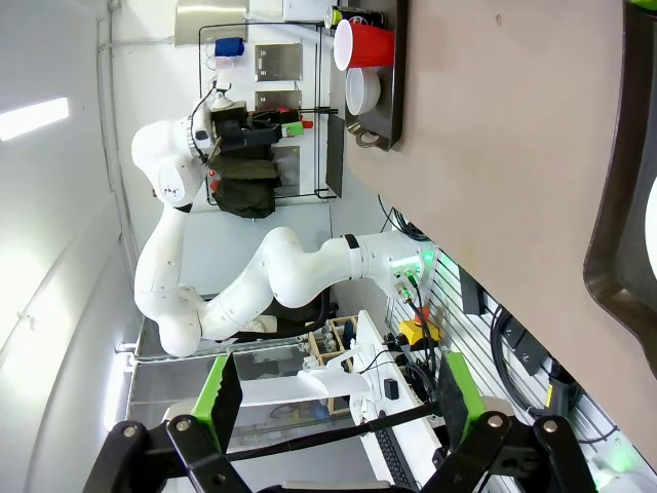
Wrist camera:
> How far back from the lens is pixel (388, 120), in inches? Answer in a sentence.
Along the camera's viewing axis, pixel (388, 120) is 27.4 inches out.
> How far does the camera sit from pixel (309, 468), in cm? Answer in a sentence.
Pixel (309, 468) is at a depth of 199.2 centimetres.
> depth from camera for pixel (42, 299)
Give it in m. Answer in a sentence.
Along the camera's viewing axis, pixel (42, 299) is 2.152 metres out.
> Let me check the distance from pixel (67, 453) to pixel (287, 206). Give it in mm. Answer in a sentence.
Pixel (287, 206) lies at a distance from pixel (67, 453) of about 3866 millimetres.
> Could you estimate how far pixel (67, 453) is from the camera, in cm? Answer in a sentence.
From where the picture was taken, pixel (67, 453) is about 211.7 centimetres away.
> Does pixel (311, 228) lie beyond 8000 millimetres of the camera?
no
